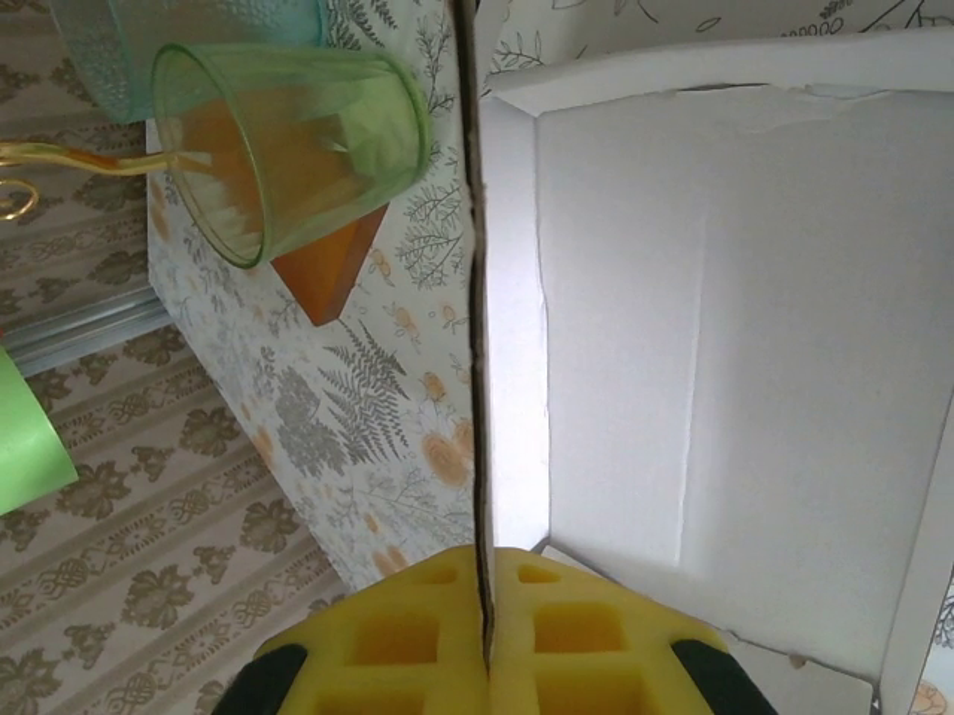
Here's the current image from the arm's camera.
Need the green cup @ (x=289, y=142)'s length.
I make the green cup @ (x=289, y=142) about 11.1cm.
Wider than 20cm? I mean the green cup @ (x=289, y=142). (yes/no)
no
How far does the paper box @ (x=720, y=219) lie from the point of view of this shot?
The camera is 17.8cm from the paper box @ (x=720, y=219).
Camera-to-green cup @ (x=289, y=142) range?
It's 20.4cm away.
